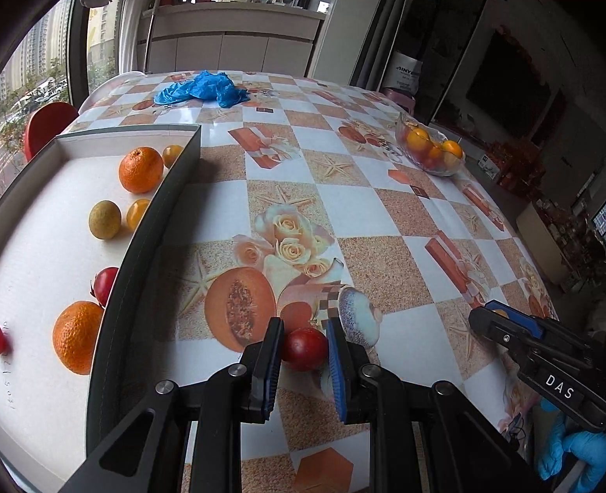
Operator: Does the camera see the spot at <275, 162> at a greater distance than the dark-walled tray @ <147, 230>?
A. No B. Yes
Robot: B. Yes
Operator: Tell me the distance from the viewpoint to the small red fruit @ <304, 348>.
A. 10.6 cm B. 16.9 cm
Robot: A. 10.6 cm
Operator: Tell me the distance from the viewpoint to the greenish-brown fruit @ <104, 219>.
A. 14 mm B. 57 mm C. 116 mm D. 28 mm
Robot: C. 116 mm
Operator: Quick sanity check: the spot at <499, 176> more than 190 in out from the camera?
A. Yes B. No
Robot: B. No
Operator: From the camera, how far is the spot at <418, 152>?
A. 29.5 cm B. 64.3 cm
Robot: A. 29.5 cm
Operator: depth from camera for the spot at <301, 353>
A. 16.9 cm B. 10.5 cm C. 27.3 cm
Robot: B. 10.5 cm
